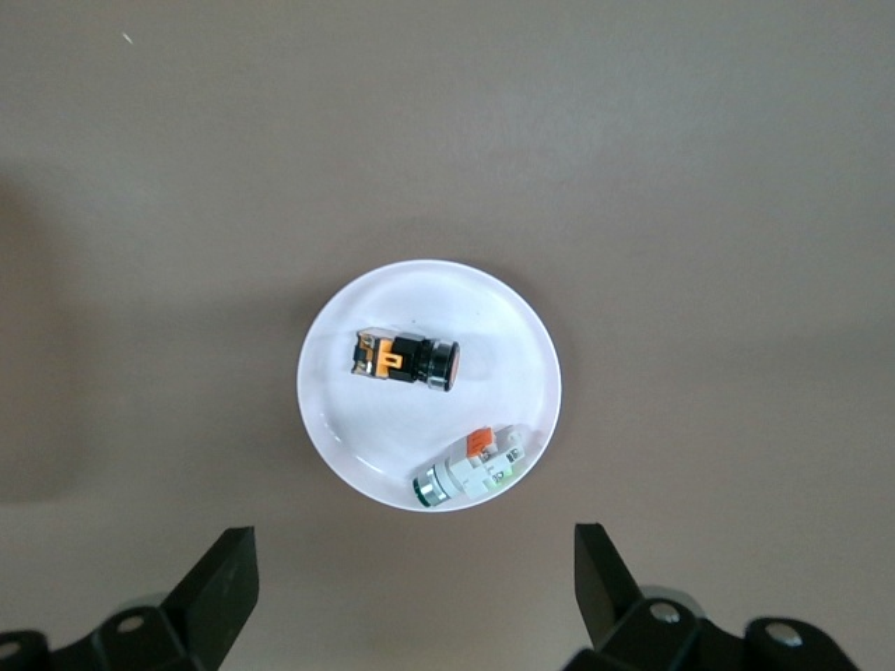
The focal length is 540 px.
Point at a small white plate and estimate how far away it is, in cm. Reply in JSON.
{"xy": [381, 432], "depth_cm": 40.1}
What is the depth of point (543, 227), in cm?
36.8
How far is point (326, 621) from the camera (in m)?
0.446
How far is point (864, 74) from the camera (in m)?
0.338
